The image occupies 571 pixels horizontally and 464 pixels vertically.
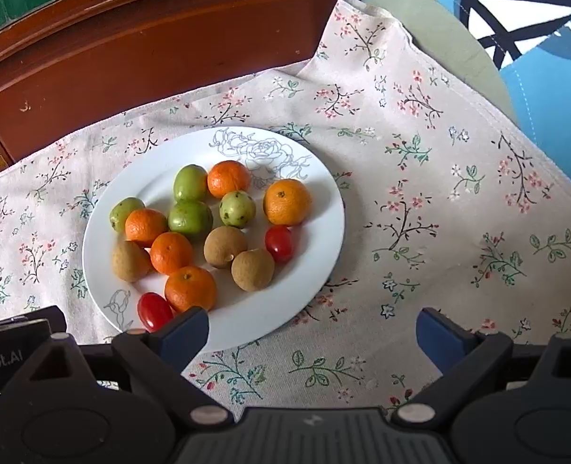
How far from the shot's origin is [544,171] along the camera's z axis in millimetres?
169

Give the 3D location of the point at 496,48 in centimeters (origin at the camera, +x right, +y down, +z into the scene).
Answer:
(13.3, -11.8, 17.3)

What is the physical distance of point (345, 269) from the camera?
0.779 ft

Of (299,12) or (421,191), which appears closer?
(421,191)

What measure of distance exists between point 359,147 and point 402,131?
46 millimetres

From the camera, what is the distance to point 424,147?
0.28 m

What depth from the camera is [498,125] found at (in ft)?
0.63

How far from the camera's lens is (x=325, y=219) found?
248 millimetres

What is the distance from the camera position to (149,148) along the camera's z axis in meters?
0.32

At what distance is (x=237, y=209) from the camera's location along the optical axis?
0.756 feet

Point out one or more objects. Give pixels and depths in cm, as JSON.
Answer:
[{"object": "floral tablecloth", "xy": [435, 213], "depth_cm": 25.8}, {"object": "white plate", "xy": [241, 317], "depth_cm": 21.1}]

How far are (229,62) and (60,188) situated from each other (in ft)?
0.74

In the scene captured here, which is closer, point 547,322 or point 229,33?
point 547,322

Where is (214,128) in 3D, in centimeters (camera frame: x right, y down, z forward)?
(-6.6, -9.6, 31.3)

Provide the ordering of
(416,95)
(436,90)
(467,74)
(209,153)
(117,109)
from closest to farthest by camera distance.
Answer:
(467,74) → (436,90) → (416,95) → (209,153) → (117,109)

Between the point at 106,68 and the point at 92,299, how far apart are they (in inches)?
9.31

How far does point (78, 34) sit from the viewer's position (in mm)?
259

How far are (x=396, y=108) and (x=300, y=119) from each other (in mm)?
94
